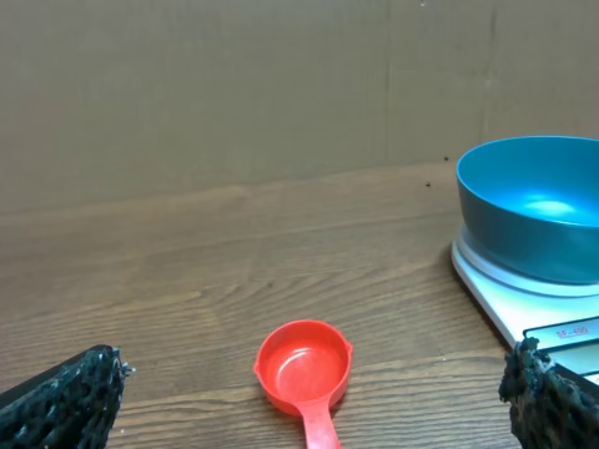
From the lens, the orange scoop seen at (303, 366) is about 0.297 meters away.
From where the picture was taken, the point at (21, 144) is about 0.574 meters away.
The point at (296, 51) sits 0.534 meters from the camera.
